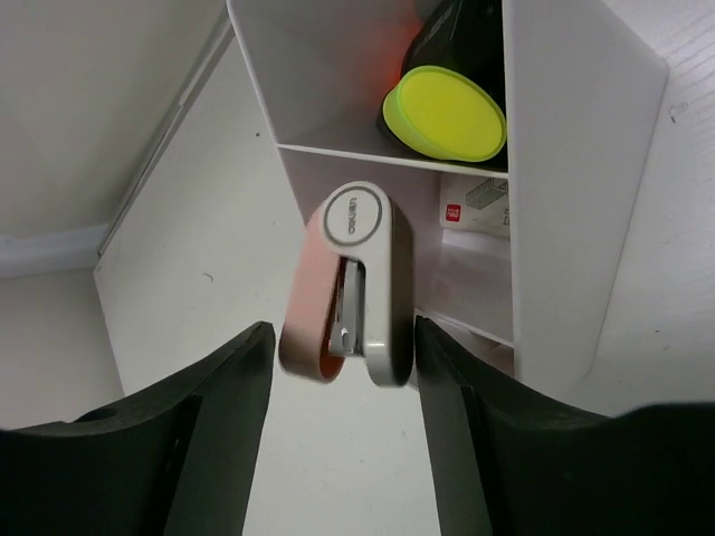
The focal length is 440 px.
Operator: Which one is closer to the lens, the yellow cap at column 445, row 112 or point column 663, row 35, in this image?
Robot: the yellow cap at column 445, row 112
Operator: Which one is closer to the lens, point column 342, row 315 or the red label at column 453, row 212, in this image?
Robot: point column 342, row 315
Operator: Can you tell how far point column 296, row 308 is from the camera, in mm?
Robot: 135 millimetres
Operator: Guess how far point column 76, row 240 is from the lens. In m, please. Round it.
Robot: 0.88 metres
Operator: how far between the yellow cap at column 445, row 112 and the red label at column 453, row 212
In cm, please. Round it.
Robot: 13 centimetres
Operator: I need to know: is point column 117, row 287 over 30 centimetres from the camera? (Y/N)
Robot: Y
